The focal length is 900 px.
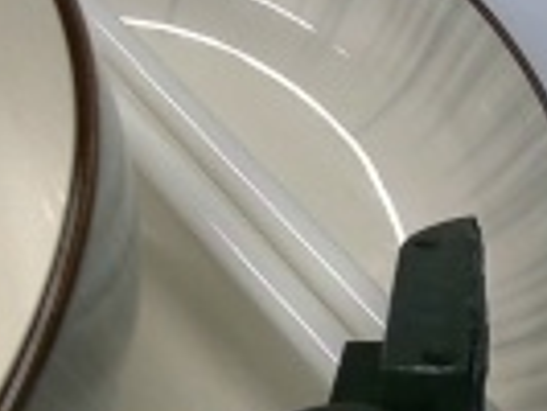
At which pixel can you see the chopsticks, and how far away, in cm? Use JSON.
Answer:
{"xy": [277, 260], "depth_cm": 13.5}

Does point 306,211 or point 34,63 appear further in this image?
point 306,211

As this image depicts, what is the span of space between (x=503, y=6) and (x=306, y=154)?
60 mm

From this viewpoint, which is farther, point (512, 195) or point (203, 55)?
point (203, 55)

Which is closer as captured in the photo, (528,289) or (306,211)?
(528,289)

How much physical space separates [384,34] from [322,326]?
5.6 cm

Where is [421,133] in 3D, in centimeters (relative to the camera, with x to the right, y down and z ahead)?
(2.5, -1.2, 15.1)

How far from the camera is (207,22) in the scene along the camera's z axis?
172mm

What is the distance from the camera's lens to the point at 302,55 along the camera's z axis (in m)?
0.164

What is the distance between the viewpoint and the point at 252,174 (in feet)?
0.472

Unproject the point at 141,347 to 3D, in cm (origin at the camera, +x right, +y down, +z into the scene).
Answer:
(-2.0, 2.3, 15.1)

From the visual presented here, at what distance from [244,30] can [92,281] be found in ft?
0.305

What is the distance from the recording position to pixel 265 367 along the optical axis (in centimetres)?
14.0

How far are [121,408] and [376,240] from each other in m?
0.049

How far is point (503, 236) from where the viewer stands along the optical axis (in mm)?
135

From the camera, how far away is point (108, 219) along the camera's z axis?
89 millimetres

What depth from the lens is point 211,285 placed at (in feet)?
0.500

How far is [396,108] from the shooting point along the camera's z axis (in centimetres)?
15.4
